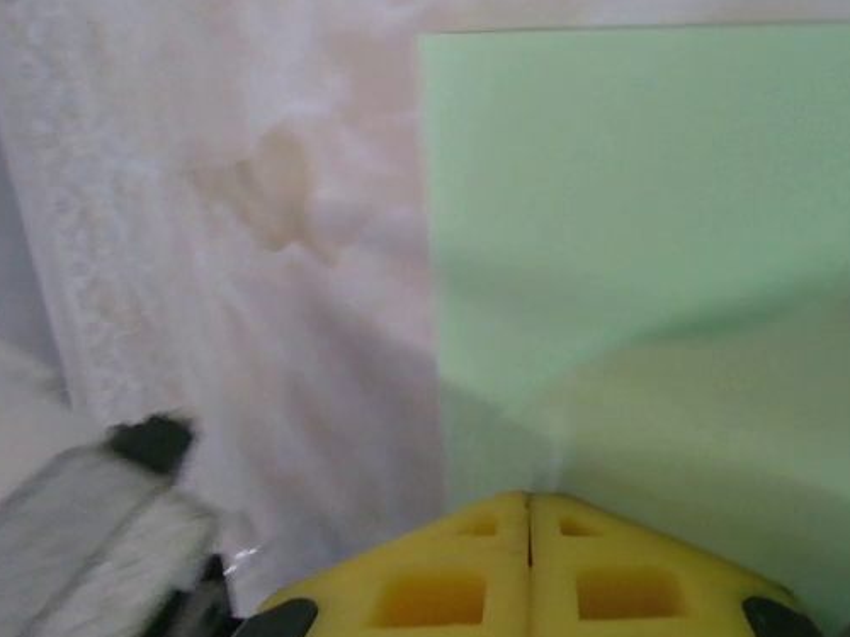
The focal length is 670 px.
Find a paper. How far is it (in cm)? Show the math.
Position in the image: (670, 209)
Edge pixels: (744, 28), (754, 566)
Apparent span = √((754 − 744)² + (566 − 28)²) = 538 px
Actual span ≈ 5.4 cm
Distance from the camera = focal length × actual span / apparent span = 670 × 5.4 / 538 = 6.7 cm
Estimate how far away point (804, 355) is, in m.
0.061
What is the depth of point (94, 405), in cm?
47.0
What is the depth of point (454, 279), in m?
0.099
